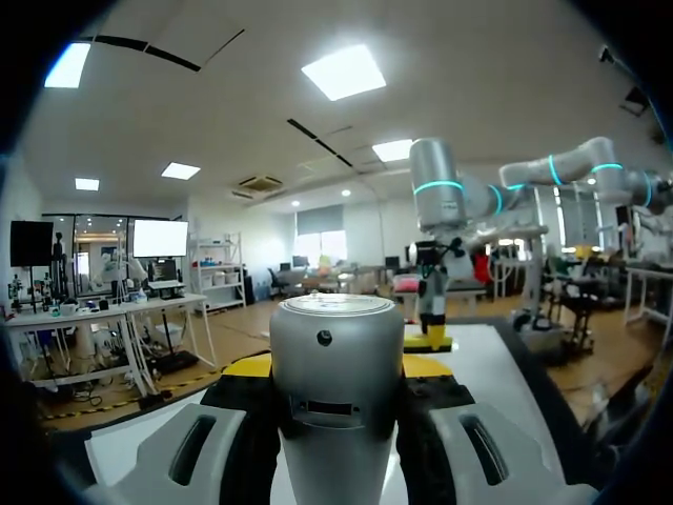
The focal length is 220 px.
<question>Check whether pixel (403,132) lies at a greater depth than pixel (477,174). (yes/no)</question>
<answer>No.</answer>
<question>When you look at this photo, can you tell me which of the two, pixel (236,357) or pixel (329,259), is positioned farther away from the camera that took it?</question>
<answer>Pixel (329,259).</answer>
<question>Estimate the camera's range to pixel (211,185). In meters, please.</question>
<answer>3.76 metres.</answer>
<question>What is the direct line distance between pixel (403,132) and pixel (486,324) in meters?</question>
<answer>2.76 metres.</answer>
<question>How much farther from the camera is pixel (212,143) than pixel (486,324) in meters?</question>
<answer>1.69 metres.</answer>
